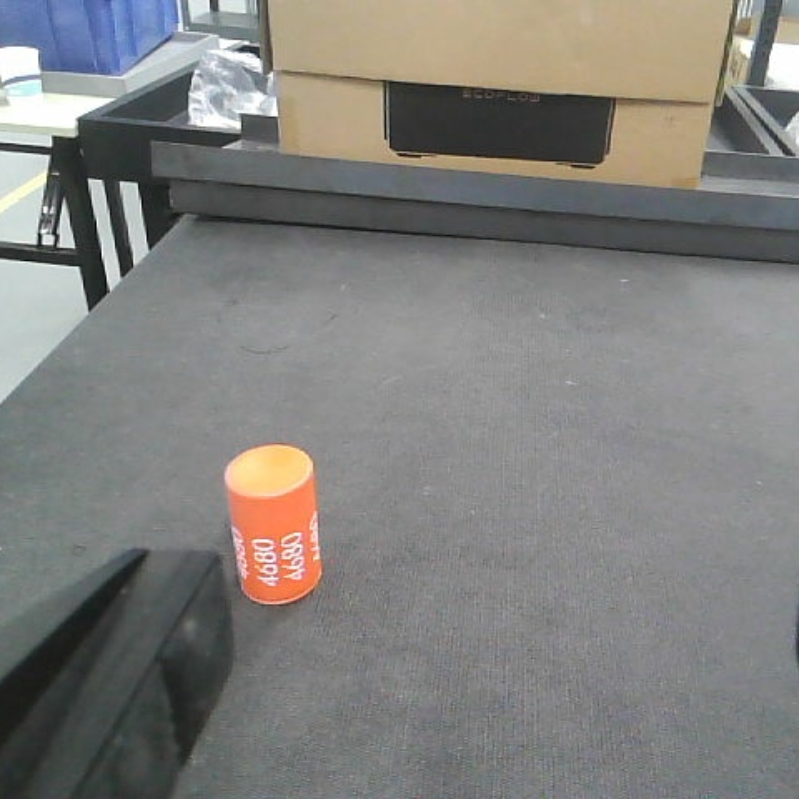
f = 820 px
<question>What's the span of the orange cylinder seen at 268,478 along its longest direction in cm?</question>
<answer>About 8.8 cm</answer>
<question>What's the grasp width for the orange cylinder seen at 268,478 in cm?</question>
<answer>About 4.7 cm</answer>
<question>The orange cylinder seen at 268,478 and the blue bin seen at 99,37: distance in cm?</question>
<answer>About 166.8 cm</answer>
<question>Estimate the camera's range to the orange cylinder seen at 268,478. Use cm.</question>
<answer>About 45.0 cm</answer>
